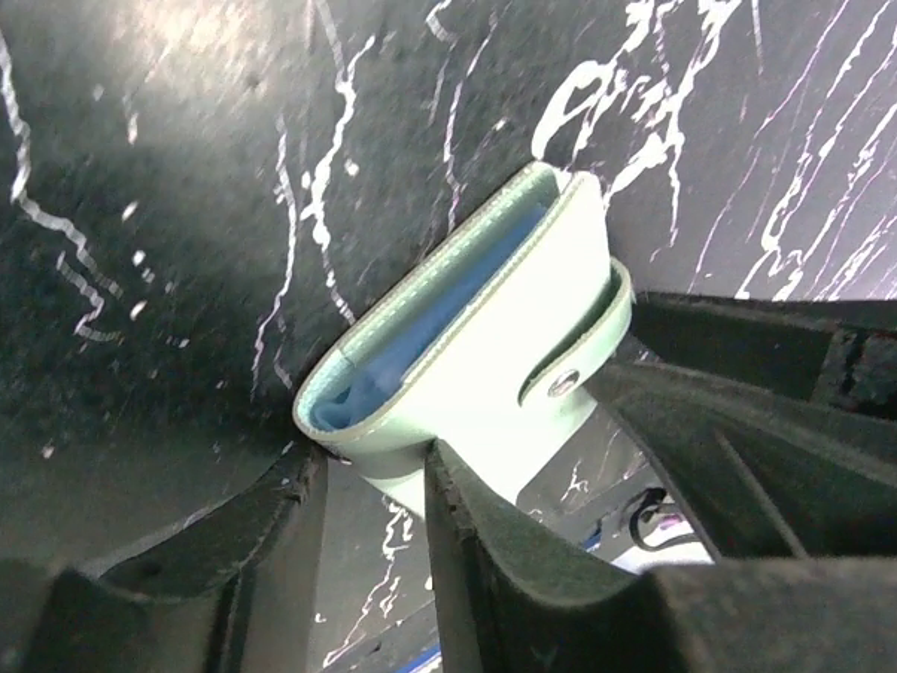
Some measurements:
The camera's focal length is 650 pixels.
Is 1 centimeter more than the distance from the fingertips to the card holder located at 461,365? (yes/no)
No
